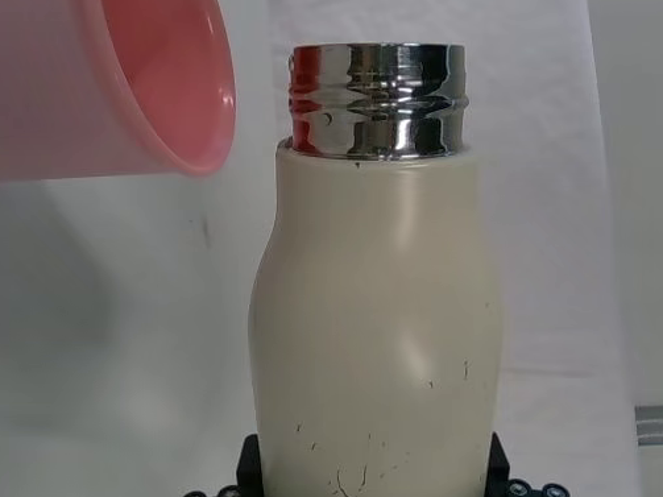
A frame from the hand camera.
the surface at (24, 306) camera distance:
179 millimetres
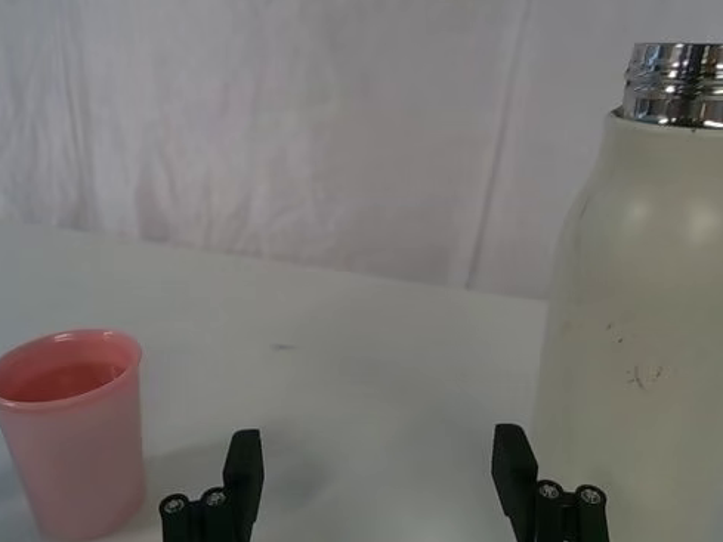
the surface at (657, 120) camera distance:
169 millimetres
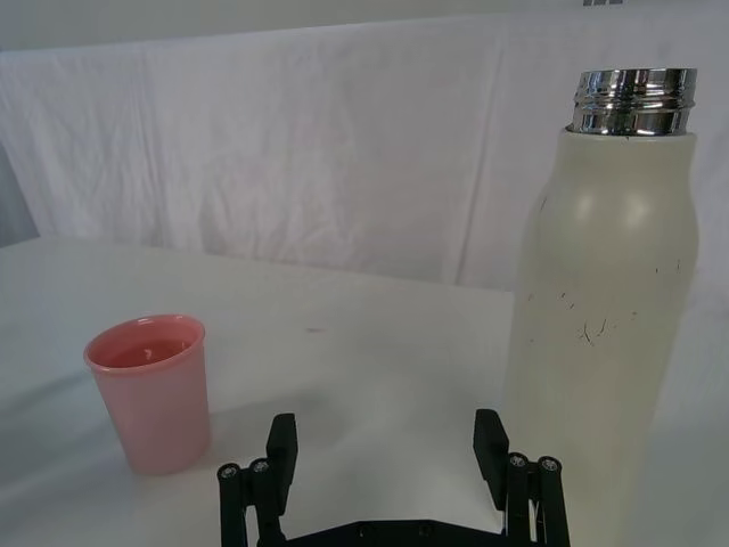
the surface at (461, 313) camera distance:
482 millimetres
